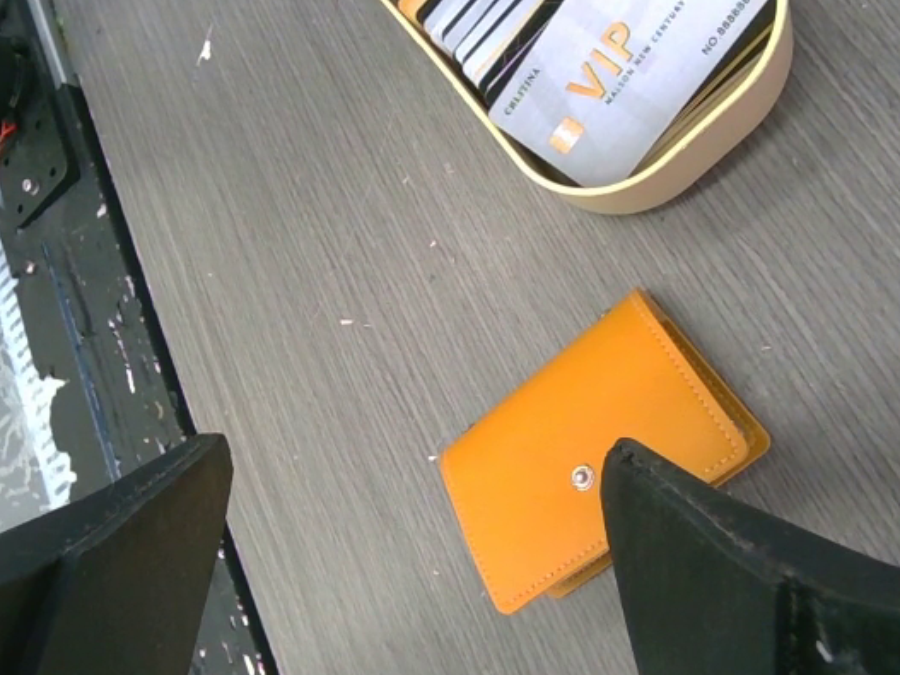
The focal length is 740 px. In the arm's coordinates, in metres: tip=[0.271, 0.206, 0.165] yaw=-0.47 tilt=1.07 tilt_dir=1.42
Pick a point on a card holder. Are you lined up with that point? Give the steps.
Card holder: pixel (627, 385)
Going straight down, the gripper lands at: (614, 452)
Offset right in the image ≈ 0.013 m
Offset up in the image ≈ 0.023 m
Image right, in the arm's axes = (cos(yaw), sin(yaw)) = (cos(-0.47), sin(-0.47)) = (0.892, -0.453)
Image up, in the arm's axes = (-sin(yaw), cos(yaw)) = (0.453, 0.892)
Move = offset right × image right + offset up × image up = 0.013 × (0.892, -0.453) + 0.023 × (0.453, 0.892) = (0.022, 0.015) m
New position = tip + move = (0.271, 0.206) + (0.022, 0.015) = (0.293, 0.221) m
Length of the move = √(0.022² + 0.015²) = 0.027 m
Lined up (within 0.02 m)? 0.027 ≥ 0.02, so no
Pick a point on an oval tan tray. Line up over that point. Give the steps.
Oval tan tray: pixel (728, 117)
Going straight down, the gripper lands at: (614, 452)
Offset right in the image ≈ 0.051 m
Offset up in the image ≈ 0.105 m
Image right, in the arm's axes = (cos(yaw), sin(yaw)) = (cos(-0.47), sin(-0.47)) = (0.892, -0.453)
Image up, in the arm's axes = (-sin(yaw), cos(yaw)) = (0.453, 0.892)
Move = offset right × image right + offset up × image up = 0.051 × (0.892, -0.453) + 0.105 × (0.453, 0.892) = (0.093, 0.071) m
New position = tip + move = (0.271, 0.206) + (0.093, 0.071) = (0.364, 0.277) m
Length of the move = √(0.093² + 0.071²) = 0.117 m
Lined up before moving (within 0.02 m)? 0.117 ≥ 0.02, so no
